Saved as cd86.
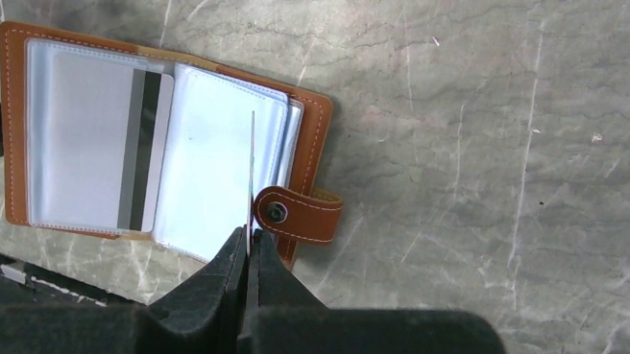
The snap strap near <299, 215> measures 0.019m across.
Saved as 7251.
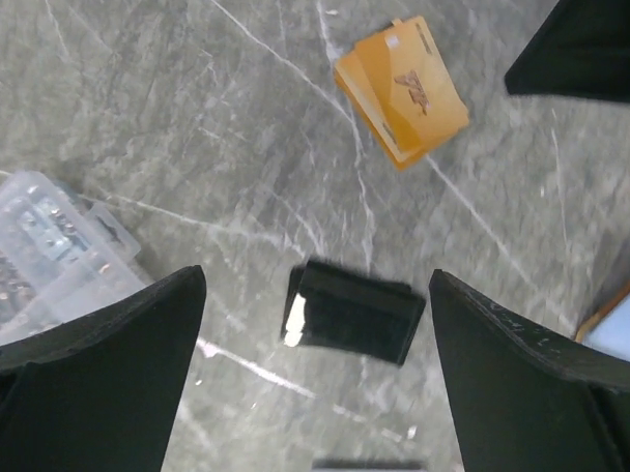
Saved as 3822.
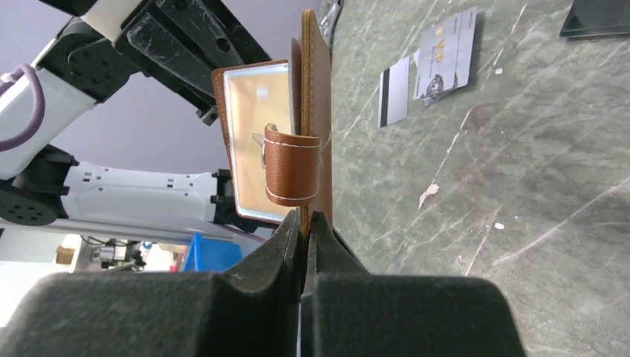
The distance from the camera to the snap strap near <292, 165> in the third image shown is 0.108m.
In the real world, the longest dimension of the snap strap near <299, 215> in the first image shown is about 0.035m.
